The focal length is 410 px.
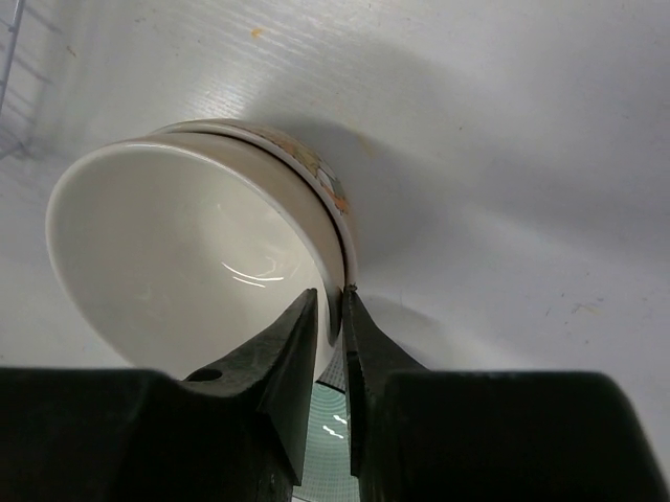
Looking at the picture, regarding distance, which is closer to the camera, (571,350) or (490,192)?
(490,192)

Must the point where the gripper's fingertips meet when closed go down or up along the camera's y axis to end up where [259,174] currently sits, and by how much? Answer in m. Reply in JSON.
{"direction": "up", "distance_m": 0.042}

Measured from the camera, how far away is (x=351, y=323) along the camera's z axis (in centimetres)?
10.7

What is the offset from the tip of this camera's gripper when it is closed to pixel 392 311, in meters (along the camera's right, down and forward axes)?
(0.034, 0.019, 0.096)

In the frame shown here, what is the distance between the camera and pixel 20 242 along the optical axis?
0.302 metres

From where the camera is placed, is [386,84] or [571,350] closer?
[386,84]

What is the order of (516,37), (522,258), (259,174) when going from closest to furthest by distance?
(259,174), (516,37), (522,258)

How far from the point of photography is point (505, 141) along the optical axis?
0.184 meters

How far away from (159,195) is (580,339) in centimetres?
22.3

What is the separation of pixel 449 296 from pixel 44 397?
0.704 ft

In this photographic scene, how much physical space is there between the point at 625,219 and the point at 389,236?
110mm

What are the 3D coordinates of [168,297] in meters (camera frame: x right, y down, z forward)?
(-0.081, 0.022, 0.189)

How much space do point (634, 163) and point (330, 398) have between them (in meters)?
0.207

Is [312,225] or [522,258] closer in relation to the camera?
[312,225]

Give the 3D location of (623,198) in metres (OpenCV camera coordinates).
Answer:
(0.125, -0.023, 0.182)

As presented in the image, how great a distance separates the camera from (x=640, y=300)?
8.01 inches

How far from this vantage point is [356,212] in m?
0.220

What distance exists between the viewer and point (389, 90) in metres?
0.186

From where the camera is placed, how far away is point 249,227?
0.196 metres

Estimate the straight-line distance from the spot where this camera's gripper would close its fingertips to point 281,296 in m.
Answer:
0.059

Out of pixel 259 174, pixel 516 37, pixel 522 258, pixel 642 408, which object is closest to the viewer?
pixel 259 174

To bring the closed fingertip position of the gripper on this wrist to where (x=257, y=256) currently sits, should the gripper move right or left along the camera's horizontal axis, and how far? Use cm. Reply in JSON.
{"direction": "left", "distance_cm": 3.7}

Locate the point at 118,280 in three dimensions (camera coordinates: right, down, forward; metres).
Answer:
(-0.096, 0.014, 0.175)

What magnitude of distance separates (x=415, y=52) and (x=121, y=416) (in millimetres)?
181

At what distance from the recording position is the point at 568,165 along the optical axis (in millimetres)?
182

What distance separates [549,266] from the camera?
20.7 centimetres

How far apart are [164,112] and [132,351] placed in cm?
12.6
